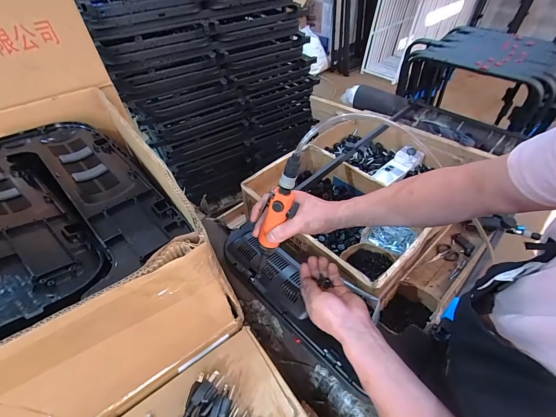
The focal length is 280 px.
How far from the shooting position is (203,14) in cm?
127.3

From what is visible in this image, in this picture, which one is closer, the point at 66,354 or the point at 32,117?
the point at 66,354

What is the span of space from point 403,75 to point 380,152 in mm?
328

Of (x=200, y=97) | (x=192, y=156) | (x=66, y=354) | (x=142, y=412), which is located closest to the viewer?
(x=66, y=354)

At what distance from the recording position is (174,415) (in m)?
0.440

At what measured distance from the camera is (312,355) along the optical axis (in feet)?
1.787

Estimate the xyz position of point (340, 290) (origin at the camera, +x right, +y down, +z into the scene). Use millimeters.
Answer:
(114, 151, 509)

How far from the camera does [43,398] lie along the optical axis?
323 millimetres

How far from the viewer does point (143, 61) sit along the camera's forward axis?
1.242 metres

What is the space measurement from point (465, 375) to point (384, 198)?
0.878 feet

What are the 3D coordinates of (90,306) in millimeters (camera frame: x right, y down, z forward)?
(-188, 98, 278)

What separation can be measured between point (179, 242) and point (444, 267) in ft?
2.958

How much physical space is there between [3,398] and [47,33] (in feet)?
2.162

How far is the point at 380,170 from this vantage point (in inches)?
41.96

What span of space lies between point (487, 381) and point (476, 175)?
280mm

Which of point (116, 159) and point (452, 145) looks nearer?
point (116, 159)

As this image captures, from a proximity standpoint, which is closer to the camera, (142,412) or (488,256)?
(142,412)

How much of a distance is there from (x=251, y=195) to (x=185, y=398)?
0.544 m

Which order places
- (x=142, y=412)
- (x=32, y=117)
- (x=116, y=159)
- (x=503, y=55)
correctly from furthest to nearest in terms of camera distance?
(x=503, y=55)
(x=32, y=117)
(x=116, y=159)
(x=142, y=412)

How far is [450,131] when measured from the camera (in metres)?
1.046

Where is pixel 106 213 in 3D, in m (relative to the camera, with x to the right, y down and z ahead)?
(-0.276, 0.008, 0.446)

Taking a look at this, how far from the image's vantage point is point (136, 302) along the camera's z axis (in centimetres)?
31.7

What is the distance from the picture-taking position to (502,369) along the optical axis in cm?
29.4
